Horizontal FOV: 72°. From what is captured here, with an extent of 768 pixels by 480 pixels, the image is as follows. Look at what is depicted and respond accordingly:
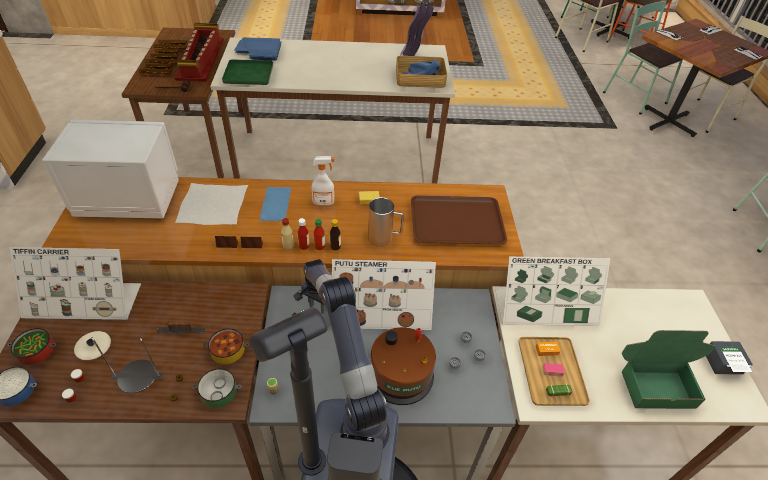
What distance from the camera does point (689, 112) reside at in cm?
495.7

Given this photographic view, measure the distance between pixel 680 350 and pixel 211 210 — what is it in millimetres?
2078

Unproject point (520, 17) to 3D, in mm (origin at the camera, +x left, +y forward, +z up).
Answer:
(-1634, 6368, 2663)

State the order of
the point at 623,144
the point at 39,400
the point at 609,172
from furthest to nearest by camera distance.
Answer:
the point at 623,144 → the point at 609,172 → the point at 39,400

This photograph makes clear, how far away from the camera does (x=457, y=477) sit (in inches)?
101.16

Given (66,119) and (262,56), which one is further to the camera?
(66,119)

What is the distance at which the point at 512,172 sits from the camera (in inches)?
167.68

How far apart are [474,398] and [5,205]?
3549 mm

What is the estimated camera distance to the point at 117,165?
2.219m

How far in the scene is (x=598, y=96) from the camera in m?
5.156

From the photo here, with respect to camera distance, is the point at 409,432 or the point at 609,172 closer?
the point at 409,432

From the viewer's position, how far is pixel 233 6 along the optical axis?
621.1cm

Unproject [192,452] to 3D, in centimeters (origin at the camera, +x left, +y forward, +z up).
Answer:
(93.4, 259.5, -103.6)

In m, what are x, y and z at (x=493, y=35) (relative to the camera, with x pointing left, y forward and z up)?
(-1.233, 5.991, 2.303)

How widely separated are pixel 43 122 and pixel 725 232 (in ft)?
17.248

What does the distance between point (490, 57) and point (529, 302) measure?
4.067 meters

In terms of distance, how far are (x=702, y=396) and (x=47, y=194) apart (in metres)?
4.154

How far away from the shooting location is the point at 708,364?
2166mm

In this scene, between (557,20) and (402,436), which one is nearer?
(402,436)

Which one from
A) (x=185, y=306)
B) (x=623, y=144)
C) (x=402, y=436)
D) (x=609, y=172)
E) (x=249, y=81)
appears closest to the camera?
(x=185, y=306)

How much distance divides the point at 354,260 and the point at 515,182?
2.391 meters

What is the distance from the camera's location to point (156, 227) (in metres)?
2.424

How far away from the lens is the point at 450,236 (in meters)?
2.465
